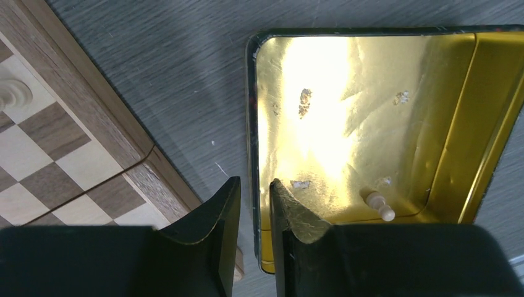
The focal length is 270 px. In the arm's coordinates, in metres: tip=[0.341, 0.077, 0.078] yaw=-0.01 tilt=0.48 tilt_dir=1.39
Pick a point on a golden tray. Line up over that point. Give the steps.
Golden tray: at (345, 99)
Where the gripper would land: (247, 146)
Offset right in the picture ~ 0.076 m
Offset up in the picture ~ 0.033 m
Picture right, in the arm's axes = (cos(yaw), sin(yaw)) = (cos(-0.01), sin(-0.01)) = (1.000, -0.010)
Picture up, in the arm's axes = (-sin(yaw), cos(yaw)) = (0.010, 1.000)
Move = offset right * picture right + offset up * picture up = 0.076 * (1.000, -0.010) + 0.033 * (0.010, 1.000) = (0.076, 0.032) m
Target = tip + move = (0.341, 0.077) + (0.076, 0.032) = (0.417, 0.109) m
Distance to move = sqrt(0.076**2 + 0.032**2) = 0.082 m
Lined up already (within 0.02 m)? 0.082 >= 0.02, so no
